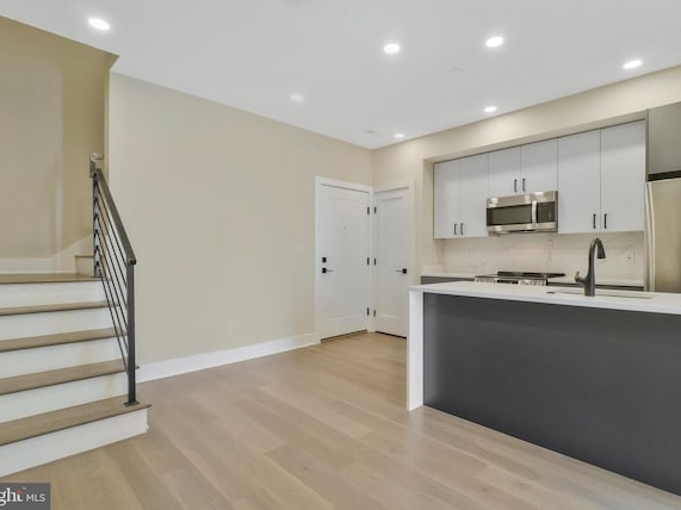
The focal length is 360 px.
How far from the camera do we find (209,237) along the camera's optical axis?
385 centimetres

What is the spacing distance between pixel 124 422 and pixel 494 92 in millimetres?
4133

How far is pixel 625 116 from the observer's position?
3.31m

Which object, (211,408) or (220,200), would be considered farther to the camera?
(220,200)

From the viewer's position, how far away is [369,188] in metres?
5.49

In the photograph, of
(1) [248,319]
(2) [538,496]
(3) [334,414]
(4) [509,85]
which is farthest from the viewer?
(1) [248,319]

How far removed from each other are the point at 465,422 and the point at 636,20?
2998 millimetres

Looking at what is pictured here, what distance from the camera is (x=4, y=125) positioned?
3740 millimetres

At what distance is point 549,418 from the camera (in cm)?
218

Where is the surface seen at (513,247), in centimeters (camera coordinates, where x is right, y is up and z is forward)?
(221, 10, 457)

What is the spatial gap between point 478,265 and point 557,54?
2694mm

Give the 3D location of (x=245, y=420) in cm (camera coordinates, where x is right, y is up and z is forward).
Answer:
(-68, -119, 262)

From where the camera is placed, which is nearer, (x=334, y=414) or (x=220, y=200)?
(x=334, y=414)

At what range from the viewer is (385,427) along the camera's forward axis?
2.48 metres

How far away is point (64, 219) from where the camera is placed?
4.10m

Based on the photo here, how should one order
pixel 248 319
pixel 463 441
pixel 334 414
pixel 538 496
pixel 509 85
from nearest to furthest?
pixel 538 496 → pixel 463 441 → pixel 334 414 → pixel 509 85 → pixel 248 319

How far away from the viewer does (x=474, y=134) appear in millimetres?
4382

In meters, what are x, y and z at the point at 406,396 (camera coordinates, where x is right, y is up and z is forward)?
(0.54, -1.16, 2.97)

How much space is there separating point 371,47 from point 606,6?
1.55 metres

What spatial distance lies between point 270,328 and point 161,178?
2.01 meters

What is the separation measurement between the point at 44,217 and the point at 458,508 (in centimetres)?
465

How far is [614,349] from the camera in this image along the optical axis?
195 centimetres

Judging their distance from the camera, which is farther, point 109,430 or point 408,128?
point 408,128
